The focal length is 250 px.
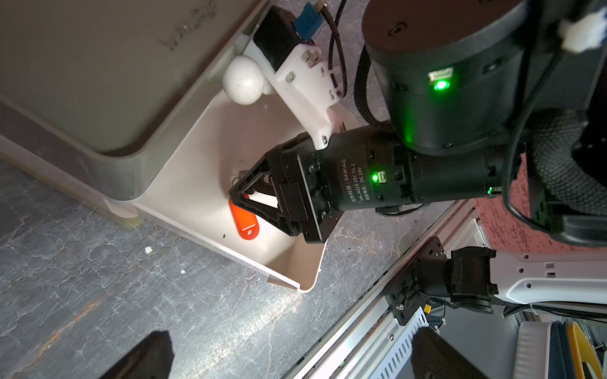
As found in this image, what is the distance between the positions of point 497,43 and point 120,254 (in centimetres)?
32.3

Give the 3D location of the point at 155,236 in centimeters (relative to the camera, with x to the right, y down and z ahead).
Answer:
(-16.7, 5.0, 27.4)

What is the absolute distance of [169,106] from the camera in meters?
0.110

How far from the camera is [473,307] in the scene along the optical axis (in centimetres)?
39.5

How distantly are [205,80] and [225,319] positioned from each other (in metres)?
0.266

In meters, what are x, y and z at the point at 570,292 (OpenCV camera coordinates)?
(0.307, 0.112, 0.303)

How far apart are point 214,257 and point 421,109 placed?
0.903ft

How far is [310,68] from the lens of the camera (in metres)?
0.179

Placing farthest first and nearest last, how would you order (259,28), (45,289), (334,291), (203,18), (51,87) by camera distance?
(334,291) > (45,289) > (259,28) > (203,18) > (51,87)

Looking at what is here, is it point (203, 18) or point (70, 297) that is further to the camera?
point (70, 297)

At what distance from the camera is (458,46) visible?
0.085 metres

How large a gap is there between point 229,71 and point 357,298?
37.6 cm

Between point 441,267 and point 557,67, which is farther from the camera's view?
point 441,267

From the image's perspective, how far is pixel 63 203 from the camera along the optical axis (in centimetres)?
23.6

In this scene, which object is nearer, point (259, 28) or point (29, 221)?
point (259, 28)

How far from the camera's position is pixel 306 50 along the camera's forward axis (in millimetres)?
175

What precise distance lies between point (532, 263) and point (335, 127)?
335 mm

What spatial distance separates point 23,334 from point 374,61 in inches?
13.15

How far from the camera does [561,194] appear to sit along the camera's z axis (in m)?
0.119

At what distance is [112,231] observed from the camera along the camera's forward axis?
0.253m

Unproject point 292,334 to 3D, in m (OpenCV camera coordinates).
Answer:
(-0.016, 0.188, 0.341)

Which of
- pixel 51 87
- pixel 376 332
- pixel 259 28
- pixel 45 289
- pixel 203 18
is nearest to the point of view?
pixel 51 87

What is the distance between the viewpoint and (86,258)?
0.775 ft
